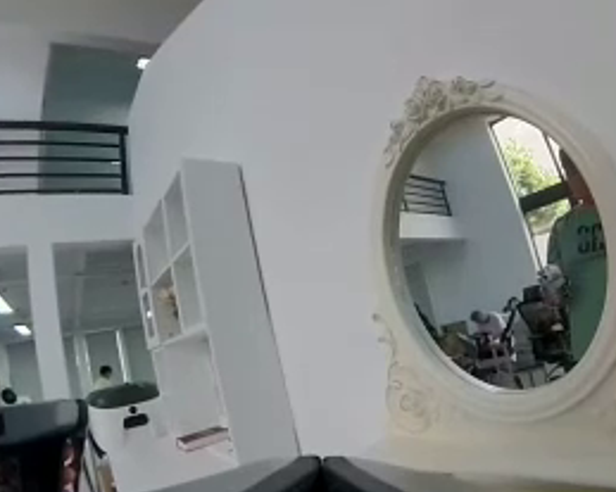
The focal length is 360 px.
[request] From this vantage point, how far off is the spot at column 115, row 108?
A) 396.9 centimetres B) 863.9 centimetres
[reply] A
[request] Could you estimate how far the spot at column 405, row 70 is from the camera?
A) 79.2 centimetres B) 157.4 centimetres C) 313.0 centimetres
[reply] A
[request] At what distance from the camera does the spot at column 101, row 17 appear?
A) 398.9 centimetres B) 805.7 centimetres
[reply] A
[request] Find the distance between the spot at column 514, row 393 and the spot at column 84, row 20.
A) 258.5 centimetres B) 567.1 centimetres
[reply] B
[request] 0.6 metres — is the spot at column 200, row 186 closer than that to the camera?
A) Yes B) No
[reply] B
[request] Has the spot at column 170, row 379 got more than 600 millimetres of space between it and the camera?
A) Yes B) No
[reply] A
